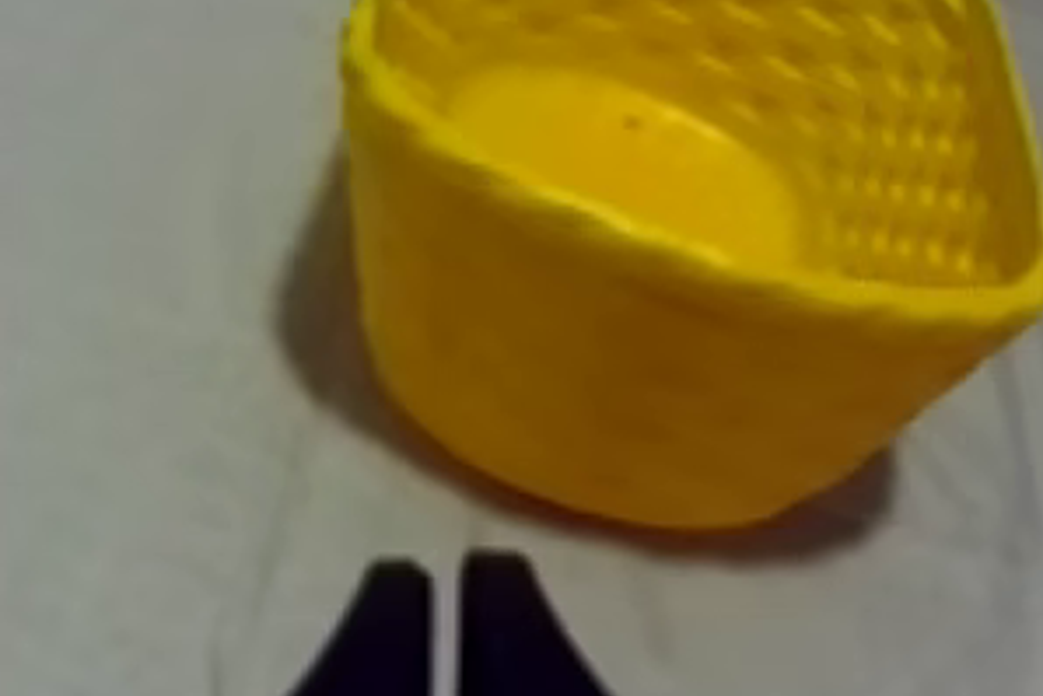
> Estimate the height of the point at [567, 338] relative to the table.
0.067 m
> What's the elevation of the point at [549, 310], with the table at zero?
0.073 m
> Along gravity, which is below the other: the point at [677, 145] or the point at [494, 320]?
the point at [677, 145]
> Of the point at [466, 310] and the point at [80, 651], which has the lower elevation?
the point at [80, 651]
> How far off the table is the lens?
0.270 m
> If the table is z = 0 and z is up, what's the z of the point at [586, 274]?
0.088 m
